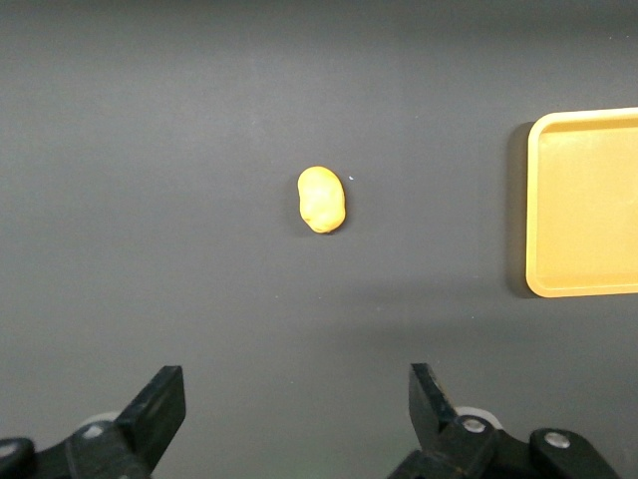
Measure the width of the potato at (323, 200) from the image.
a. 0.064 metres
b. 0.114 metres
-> a. 0.064 metres
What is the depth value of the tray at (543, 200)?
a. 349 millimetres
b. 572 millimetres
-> b. 572 millimetres
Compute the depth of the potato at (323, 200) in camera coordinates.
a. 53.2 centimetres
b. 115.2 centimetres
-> a. 53.2 centimetres
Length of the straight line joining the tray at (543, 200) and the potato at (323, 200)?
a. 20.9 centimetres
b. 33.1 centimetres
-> b. 33.1 centimetres
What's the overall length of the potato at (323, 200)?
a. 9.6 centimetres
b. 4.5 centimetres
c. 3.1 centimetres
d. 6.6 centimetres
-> a. 9.6 centimetres
